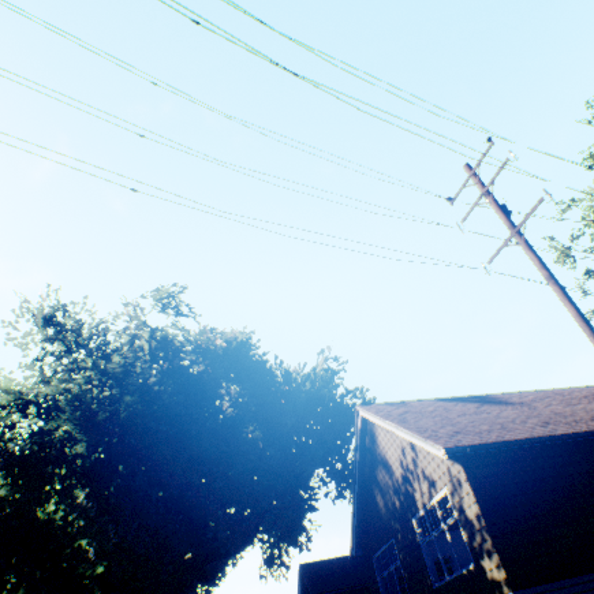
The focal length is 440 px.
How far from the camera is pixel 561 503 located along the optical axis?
440 inches

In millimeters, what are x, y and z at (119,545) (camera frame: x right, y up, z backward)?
(-11868, -16966, -29894)

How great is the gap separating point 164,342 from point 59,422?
32.6ft

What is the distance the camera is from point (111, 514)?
30163 mm

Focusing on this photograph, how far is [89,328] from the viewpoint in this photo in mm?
32531

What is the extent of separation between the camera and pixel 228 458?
3548cm

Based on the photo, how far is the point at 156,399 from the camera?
32535 millimetres

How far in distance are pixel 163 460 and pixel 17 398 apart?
32.4 ft

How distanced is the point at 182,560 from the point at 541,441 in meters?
23.5

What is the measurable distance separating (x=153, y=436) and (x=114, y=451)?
11.7 ft

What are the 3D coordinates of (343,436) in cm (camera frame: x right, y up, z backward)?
(385, -1148, -3480)

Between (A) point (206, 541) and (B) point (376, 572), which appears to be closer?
(B) point (376, 572)

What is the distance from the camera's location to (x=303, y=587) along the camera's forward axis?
96.6 ft

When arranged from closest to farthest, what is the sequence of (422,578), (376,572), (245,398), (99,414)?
(422,578), (376,572), (99,414), (245,398)

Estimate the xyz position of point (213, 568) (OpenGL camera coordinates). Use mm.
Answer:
(-6511, -21812, -34590)

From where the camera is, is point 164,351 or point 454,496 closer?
point 454,496

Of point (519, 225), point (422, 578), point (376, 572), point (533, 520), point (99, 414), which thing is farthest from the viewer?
point (99, 414)

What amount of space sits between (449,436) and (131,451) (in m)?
25.0

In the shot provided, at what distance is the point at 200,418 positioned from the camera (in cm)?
3221

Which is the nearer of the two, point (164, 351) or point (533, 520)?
point (533, 520)

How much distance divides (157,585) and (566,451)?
2487cm

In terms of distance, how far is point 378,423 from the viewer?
16.1 m

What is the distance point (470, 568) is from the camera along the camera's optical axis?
11118 millimetres
